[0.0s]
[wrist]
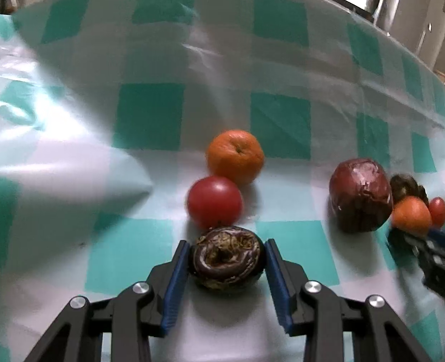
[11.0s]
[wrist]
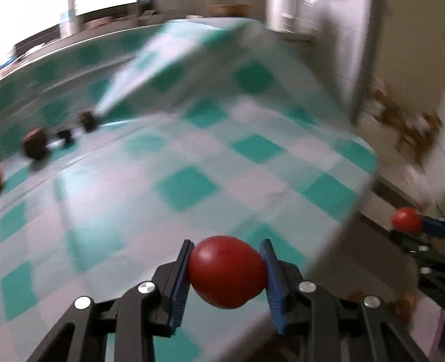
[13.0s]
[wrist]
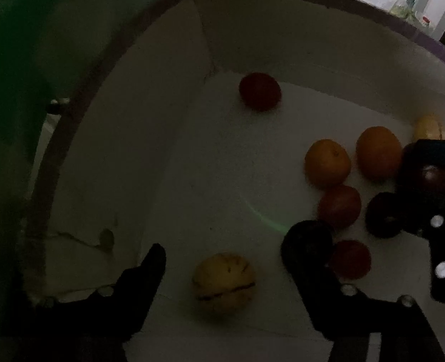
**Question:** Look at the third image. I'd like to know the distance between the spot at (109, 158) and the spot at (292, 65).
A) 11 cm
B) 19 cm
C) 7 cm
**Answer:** B

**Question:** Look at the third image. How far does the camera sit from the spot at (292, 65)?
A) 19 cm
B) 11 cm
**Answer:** A

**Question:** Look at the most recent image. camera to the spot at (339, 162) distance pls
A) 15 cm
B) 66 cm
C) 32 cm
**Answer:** A

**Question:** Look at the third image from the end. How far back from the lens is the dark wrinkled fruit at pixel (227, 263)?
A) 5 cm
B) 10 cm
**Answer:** B

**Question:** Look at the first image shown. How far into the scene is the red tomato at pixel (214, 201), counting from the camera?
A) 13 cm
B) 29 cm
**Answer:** A

